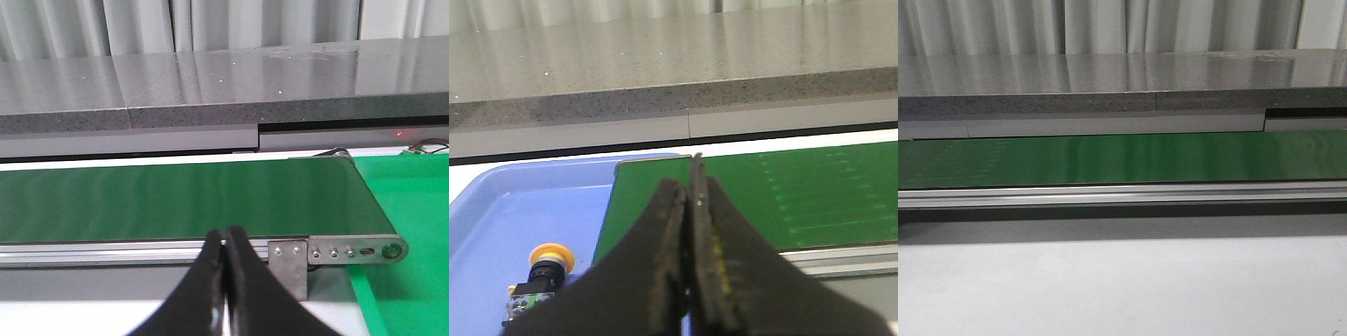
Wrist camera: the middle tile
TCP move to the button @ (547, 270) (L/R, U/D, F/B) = 4.1 inches left, 6.5 inches down and 6.9 inches forward
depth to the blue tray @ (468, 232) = 17.0 inches
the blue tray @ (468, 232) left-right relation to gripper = left
